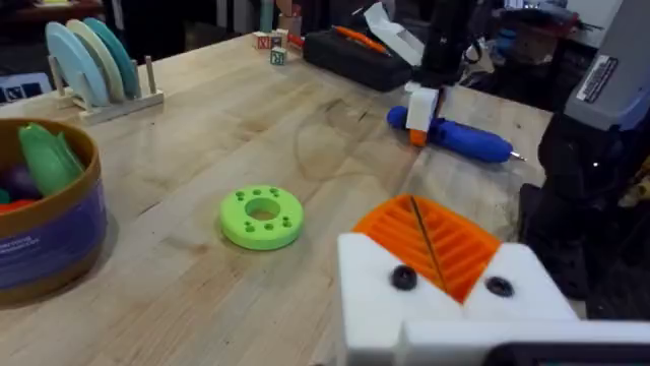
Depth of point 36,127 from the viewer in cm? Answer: about 30.6 centimetres
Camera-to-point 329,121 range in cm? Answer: about 63.4 centimetres
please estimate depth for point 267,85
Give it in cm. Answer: about 72.1 centimetres
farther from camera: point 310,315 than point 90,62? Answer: nope
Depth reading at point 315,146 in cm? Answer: about 56.0 centimetres
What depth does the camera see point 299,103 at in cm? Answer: about 67.7 centimetres
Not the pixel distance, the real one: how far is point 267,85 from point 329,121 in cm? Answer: about 17.0 centimetres
